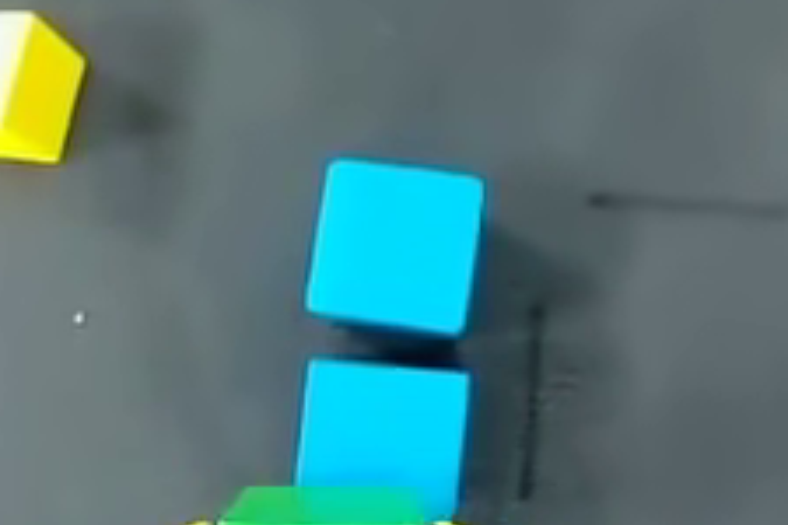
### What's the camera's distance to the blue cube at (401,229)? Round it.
Around 14 cm

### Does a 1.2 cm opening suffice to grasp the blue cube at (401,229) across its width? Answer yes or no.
No

